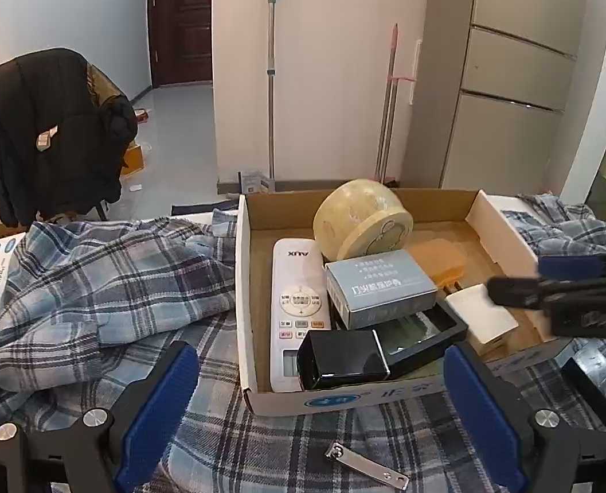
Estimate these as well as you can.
As for the spot at 255,201 and the spot at 109,244, the farther away is the spot at 255,201.
As for the spot at 106,311 and the spot at 453,113, the farther away is the spot at 453,113.
As for the spot at 437,128 and the spot at 274,253, the farther away is the spot at 437,128.
